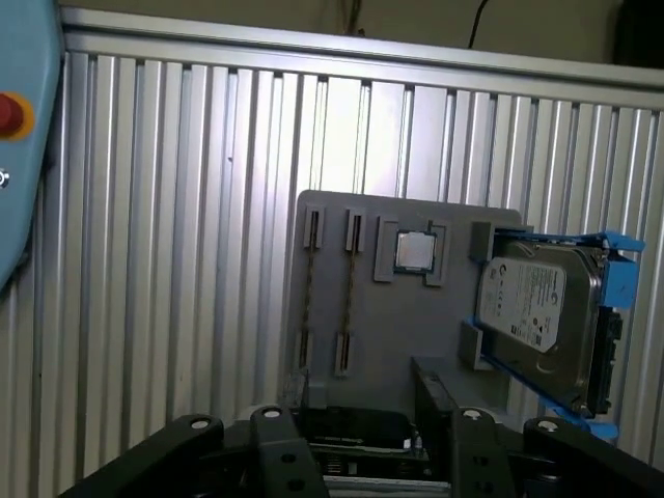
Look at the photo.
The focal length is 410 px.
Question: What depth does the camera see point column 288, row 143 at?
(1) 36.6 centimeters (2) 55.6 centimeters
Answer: (1) 36.6 centimeters

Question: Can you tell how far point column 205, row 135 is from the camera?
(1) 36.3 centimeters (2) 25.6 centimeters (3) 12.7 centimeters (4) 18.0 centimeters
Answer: (1) 36.3 centimeters

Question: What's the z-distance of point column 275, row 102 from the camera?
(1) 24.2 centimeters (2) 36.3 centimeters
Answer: (2) 36.3 centimeters

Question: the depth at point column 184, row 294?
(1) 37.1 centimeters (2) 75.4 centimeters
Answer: (1) 37.1 centimeters

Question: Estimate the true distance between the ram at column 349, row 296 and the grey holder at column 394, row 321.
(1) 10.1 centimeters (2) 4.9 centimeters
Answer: (2) 4.9 centimeters

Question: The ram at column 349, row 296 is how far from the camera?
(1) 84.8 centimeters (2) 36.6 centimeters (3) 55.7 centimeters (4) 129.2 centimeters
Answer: (2) 36.6 centimeters

